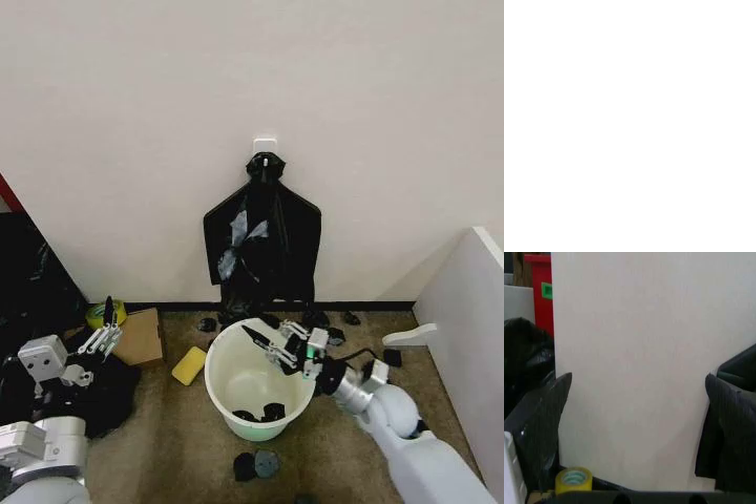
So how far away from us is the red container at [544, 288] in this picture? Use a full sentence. Seen from the camera, the red container at [544, 288] lies at a depth of 60.1 centimetres.
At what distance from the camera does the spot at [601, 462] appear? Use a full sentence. The distance from the camera to the spot at [601, 462] is 60.7 centimetres.
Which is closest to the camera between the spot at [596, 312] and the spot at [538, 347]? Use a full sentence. For the spot at [596, 312] versus the spot at [538, 347], closer to the camera is the spot at [596, 312].
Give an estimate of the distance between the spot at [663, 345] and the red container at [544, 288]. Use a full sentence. The 3D distance between the spot at [663, 345] and the red container at [544, 288] comes to 46.0 centimetres.
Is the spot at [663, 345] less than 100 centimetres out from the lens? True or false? true
